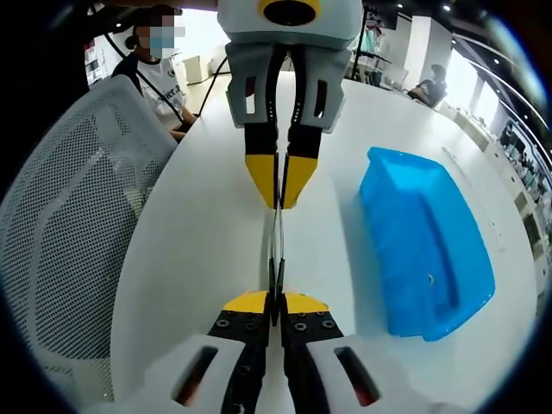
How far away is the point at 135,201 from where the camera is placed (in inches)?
7.06

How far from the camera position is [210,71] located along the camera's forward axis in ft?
10.70

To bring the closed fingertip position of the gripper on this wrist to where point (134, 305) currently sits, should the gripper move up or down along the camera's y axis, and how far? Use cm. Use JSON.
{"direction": "down", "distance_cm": 1.9}

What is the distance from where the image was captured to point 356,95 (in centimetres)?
41.9

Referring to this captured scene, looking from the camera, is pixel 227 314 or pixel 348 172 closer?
pixel 227 314

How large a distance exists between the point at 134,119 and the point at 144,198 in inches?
4.41

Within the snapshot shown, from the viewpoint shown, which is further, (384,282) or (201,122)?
(201,122)

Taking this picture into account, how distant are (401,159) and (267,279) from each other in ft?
0.56

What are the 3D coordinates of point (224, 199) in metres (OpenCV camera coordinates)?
(-0.051, -0.011, 0.173)

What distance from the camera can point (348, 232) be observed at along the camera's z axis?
155 millimetres

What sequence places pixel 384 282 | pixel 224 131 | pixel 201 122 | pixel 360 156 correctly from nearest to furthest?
1. pixel 384 282
2. pixel 360 156
3. pixel 224 131
4. pixel 201 122

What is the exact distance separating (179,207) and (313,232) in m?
0.13

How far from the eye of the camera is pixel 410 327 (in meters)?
0.08

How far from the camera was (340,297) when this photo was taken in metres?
0.12

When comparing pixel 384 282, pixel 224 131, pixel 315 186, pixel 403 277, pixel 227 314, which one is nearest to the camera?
pixel 227 314

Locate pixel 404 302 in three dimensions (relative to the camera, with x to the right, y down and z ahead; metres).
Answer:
(0.089, 0.064, 0.093)

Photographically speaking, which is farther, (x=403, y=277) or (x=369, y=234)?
(x=369, y=234)

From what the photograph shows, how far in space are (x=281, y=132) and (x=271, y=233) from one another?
6.58 inches

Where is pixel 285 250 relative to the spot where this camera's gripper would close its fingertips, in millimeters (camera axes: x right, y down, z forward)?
(2, -30, 19)

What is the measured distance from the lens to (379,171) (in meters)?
0.14

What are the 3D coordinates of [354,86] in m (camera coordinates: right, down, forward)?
(0.272, -0.437, 0.491)

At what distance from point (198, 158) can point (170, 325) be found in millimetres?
192

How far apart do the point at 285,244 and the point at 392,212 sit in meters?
0.09

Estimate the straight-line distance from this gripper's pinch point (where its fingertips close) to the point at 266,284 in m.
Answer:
0.01

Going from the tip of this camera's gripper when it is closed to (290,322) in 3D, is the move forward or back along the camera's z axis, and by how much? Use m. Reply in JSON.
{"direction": "back", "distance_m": 0.053}

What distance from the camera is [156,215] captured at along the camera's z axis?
0.16 m

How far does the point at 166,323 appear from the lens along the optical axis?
10.1 cm
